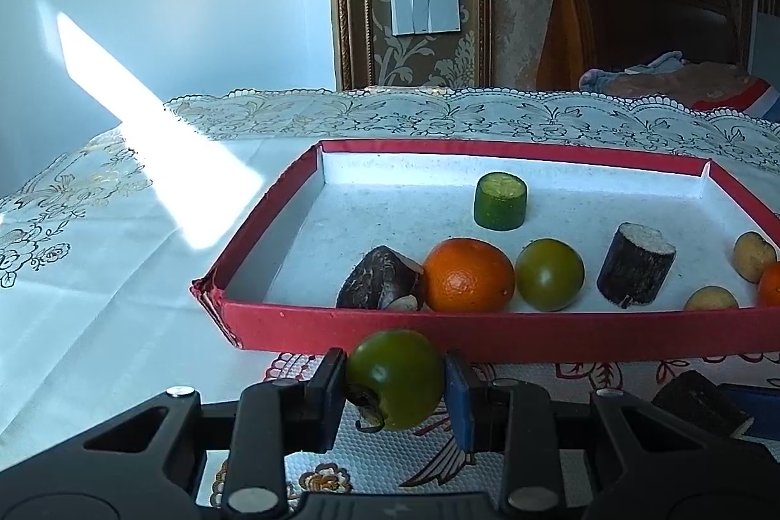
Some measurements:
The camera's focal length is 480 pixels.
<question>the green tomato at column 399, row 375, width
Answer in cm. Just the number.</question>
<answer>3.2</answer>
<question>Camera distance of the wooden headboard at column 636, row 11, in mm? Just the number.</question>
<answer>1244</answer>
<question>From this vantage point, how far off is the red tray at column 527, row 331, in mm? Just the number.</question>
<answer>179</answer>
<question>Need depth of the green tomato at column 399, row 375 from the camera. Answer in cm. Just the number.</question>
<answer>14.2</answer>
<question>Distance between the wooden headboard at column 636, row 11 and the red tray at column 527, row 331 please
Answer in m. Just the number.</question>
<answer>1.501</answer>
